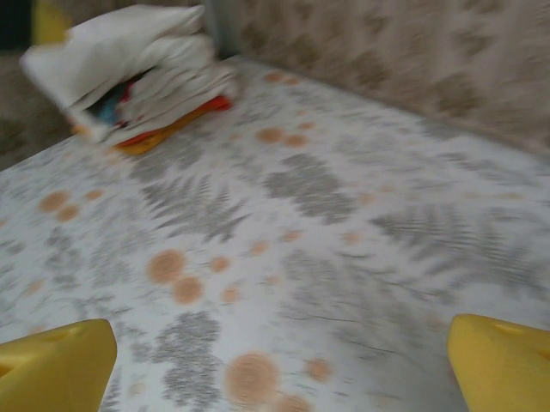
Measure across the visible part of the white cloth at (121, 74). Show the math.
True span ≈ 22.3 cm
Endpoints: (54, 101), (211, 39)
Span in the image = √((211 - 54)² + (101 - 39)²) = 169 px
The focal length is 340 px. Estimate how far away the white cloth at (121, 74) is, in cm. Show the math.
Depth = focal length · true span / span in the image = 340 · 22.3 / 169 = 44.9 cm
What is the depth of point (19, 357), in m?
0.07
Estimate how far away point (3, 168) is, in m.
0.57
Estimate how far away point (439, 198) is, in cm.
36.4
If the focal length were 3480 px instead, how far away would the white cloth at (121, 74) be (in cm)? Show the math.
Depth = focal length · true span / span in the image = 3480 · 22.3 / 169 = 459.2 cm
